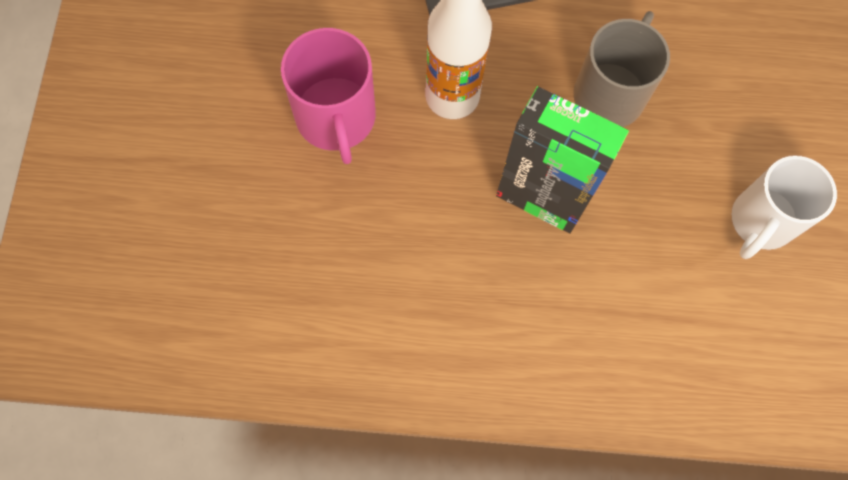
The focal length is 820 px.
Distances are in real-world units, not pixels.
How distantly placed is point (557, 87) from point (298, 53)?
28.8 centimetres

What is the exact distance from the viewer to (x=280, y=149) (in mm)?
880

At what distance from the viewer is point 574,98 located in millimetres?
902

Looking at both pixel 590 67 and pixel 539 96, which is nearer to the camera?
pixel 539 96

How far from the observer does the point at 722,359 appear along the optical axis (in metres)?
0.819

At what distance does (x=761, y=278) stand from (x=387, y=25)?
0.489 metres

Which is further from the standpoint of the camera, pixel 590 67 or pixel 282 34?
pixel 282 34

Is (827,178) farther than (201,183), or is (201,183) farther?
(201,183)

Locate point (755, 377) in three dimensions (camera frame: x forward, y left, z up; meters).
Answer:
(0.814, -0.330, -0.137)

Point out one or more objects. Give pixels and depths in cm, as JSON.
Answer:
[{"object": "box", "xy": [558, 159], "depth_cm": 72.0}]

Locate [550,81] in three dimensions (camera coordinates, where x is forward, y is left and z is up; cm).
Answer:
(91.1, -14.1, 17.6)

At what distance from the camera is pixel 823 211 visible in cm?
79.3

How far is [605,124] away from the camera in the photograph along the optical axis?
70.0cm

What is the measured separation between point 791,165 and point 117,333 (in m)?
0.690

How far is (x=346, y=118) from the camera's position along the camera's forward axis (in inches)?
32.13

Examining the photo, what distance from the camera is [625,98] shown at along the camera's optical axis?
2.716 feet

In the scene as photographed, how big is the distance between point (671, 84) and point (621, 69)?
0.058 m

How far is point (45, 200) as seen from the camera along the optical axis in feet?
2.815
